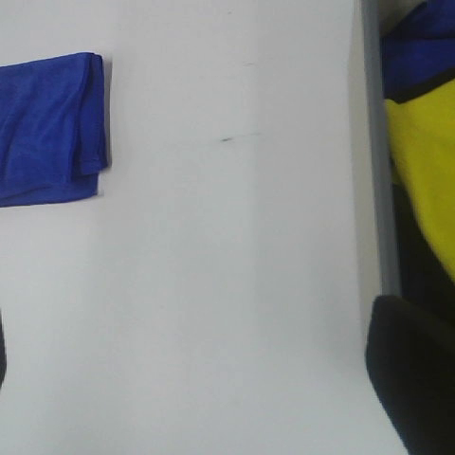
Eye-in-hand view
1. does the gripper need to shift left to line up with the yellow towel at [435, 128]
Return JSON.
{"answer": false}
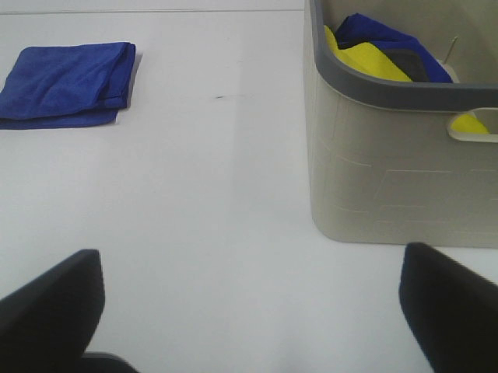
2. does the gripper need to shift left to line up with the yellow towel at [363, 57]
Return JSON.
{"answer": false}
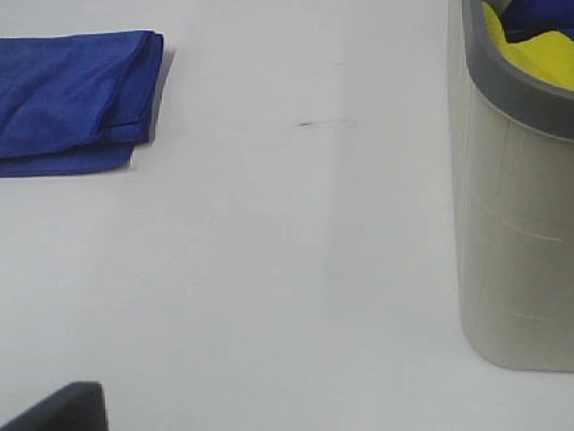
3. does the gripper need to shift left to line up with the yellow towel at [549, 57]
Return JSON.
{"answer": false}
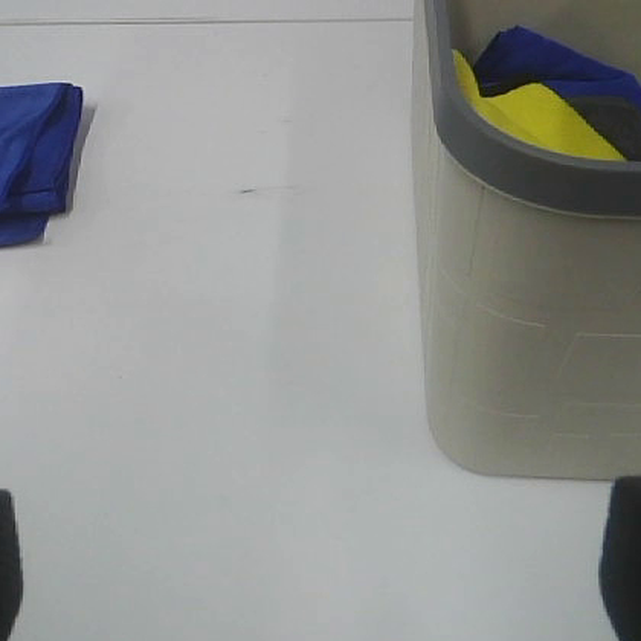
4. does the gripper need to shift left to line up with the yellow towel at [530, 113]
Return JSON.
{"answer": false}
